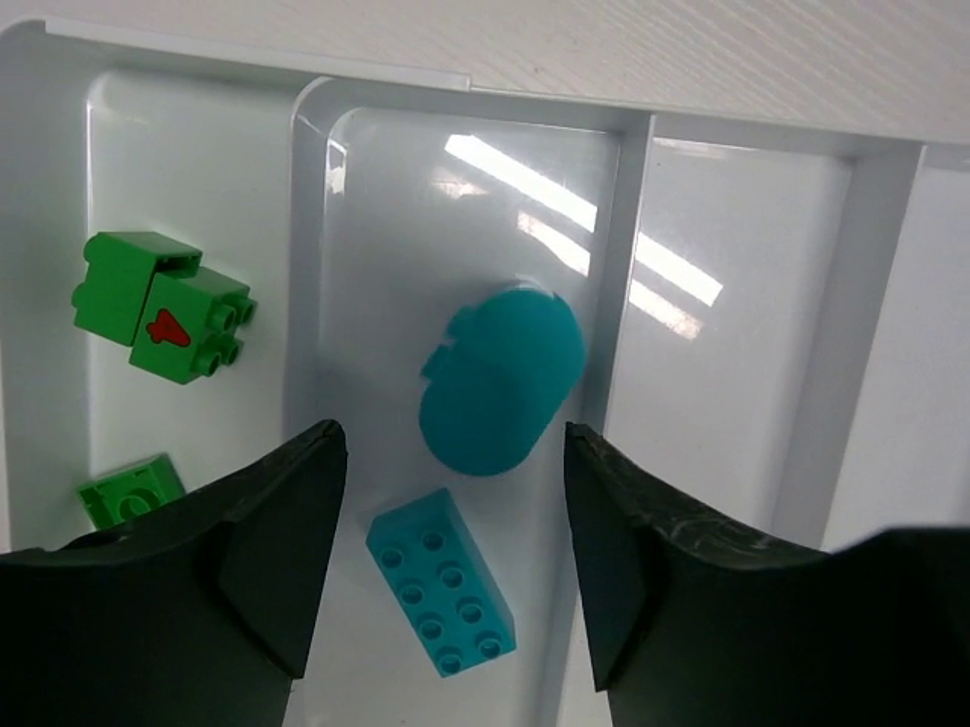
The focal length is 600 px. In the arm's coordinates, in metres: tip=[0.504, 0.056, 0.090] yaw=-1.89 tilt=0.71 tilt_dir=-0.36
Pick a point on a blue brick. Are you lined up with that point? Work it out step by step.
Blue brick: at (426, 553)
Where the gripper would land if it went straight down: (453, 403)
Error right in the picture ≈ -0.010 m
Error up in the picture ≈ -0.059 m
Picture right, in the arm's axes = (cos(yaw), sin(yaw)) = (cos(-1.89), sin(-1.89)) = (-0.314, -0.949)
Picture up, in the arm's axes = (-sin(yaw), cos(yaw)) = (0.949, -0.314)
Move = error right × picture right + error up × picture up = -0.010 × (-0.314, -0.949) + (-0.059) × (0.949, -0.314) = (-0.053, 0.028) m
New position = tip + move = (0.504, 0.056) + (-0.053, 0.028) = (0.451, 0.084) m
Distance to move = √((-0.053)² + 0.028²) = 0.060 m
Lined up (within 0.02 m)? 0.060 ≥ 0.02, so no
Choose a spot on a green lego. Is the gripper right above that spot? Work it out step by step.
Green lego: at (137, 491)
Where the gripper would land if it went straight down: (453, 403)
Error right in the picture ≈ -0.119 m
Error up in the picture ≈ -0.041 m
Picture right, in the arm's axes = (cos(yaw), sin(yaw)) = (cos(-1.89), sin(-1.89)) = (-0.314, -0.949)
Picture up, in the arm's axes = (-sin(yaw), cos(yaw)) = (0.949, -0.314)
Move = error right × picture right + error up × picture up = -0.119 × (-0.314, -0.949) + (-0.041) × (0.949, -0.314) = (-0.002, 0.126) m
New position = tip + move = (0.504, 0.056) + (-0.002, 0.126) = (0.502, 0.182) m
Distance to move = √((-0.002)² + 0.126²) = 0.126 m
Lined up (within 0.02 m)? 0.126 ≥ 0.02, so no
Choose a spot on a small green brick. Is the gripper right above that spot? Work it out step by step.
Small green brick: at (126, 261)
Where the gripper would land if it went straight down: (453, 403)
Error right in the picture ≈ -0.100 m
Error up in the picture ≈ 0.044 m
Picture right, in the arm's axes = (cos(yaw), sin(yaw)) = (cos(-1.89), sin(-1.89)) = (-0.314, -0.949)
Picture up, in the arm's axes = (-sin(yaw), cos(yaw)) = (0.949, -0.314)
Move = error right × picture right + error up × picture up = -0.100 × (-0.314, -0.949) + 0.044 × (0.949, -0.314) = (0.073, 0.081) m
New position = tip + move = (0.504, 0.056) + (0.073, 0.081) = (0.577, 0.137) m
Distance to move = √(0.073² + 0.081²) = 0.109 m
Lined up (within 0.02 m)? 0.109 ≥ 0.02, so no
